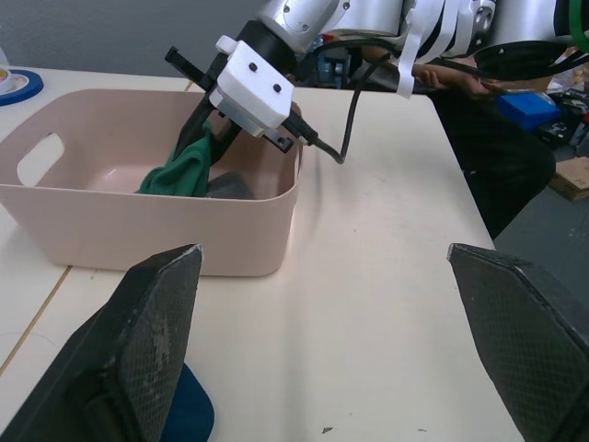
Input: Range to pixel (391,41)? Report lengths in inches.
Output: 11.0
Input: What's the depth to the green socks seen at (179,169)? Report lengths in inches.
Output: 11.1
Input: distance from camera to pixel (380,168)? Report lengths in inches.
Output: 17.0
